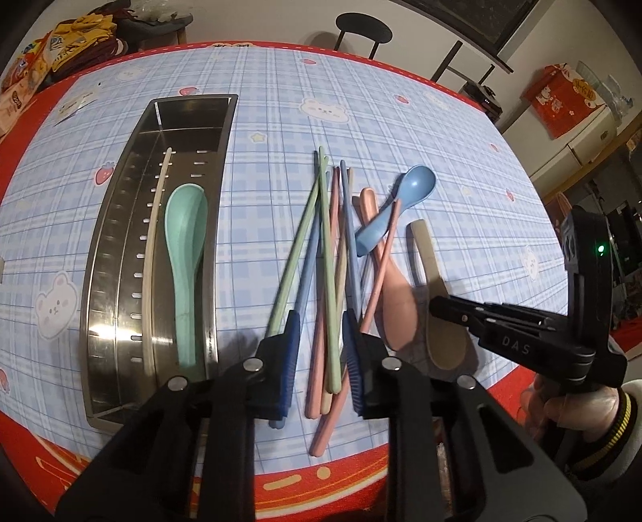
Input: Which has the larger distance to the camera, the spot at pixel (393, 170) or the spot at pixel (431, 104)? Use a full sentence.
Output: Seen from the camera, of the spot at pixel (393, 170) and the spot at pixel (431, 104) the further one is the spot at pixel (431, 104).
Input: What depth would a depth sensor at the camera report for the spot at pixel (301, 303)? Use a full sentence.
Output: From the viewpoint of this photo, the spot at pixel (301, 303) is 0.180 metres away.
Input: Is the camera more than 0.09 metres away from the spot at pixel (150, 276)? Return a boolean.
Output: True
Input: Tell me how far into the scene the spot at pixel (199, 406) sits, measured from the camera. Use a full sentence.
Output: Seen from the camera, the spot at pixel (199, 406) lies at a depth of 0.061 metres.
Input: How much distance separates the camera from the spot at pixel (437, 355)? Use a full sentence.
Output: In camera coordinates, the spot at pixel (437, 355) has a depth of 0.190 metres.
